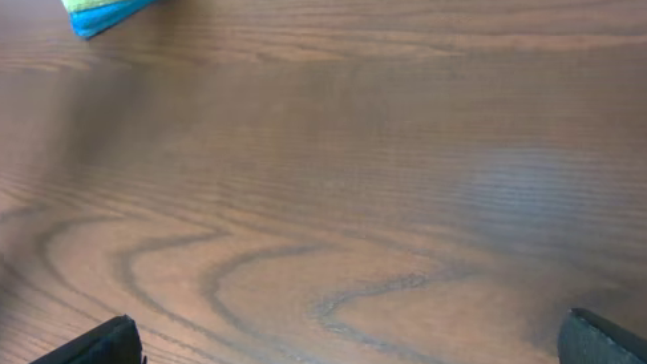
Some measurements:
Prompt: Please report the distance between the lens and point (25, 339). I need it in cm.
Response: 37 cm.

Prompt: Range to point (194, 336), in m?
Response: 0.32 m.

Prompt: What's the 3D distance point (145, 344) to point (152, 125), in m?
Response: 0.22 m.

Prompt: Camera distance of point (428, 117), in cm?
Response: 34 cm.

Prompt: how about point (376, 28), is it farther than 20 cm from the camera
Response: Yes.

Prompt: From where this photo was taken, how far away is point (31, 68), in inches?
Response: 23 in.

